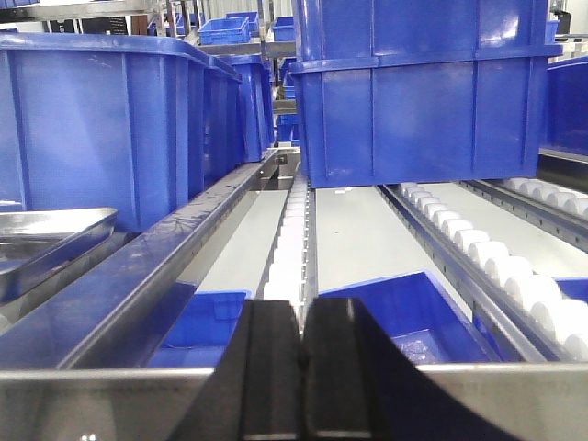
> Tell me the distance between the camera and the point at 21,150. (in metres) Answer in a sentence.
Along the camera's viewing axis, the point at 21,150 is 0.404 m out.
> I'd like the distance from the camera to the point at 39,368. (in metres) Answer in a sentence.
In camera coordinates, the point at 39,368 has a depth of 0.169 m.
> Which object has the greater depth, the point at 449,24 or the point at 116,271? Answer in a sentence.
Out of the point at 449,24 and the point at 116,271, the one further from the camera is the point at 449,24.
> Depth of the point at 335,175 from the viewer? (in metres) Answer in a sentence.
The distance between the lens and the point at 335,175 is 0.672 m.
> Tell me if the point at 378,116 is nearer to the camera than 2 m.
yes
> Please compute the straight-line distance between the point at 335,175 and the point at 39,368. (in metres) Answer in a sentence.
A string stretched from the point at 335,175 to the point at 39,368 would measure 0.537 m.
